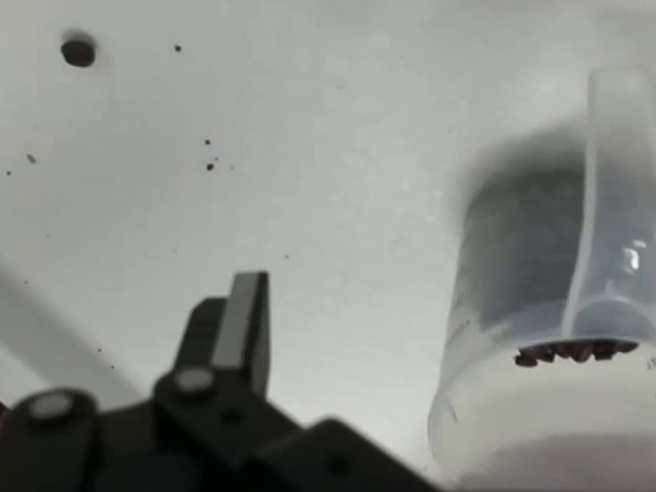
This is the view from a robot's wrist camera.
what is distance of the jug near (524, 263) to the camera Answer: That's 23.1 cm.
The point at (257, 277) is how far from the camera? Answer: Somewhere near 15.2 cm.
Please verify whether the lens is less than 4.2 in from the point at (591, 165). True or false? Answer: false
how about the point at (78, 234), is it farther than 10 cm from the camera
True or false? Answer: true
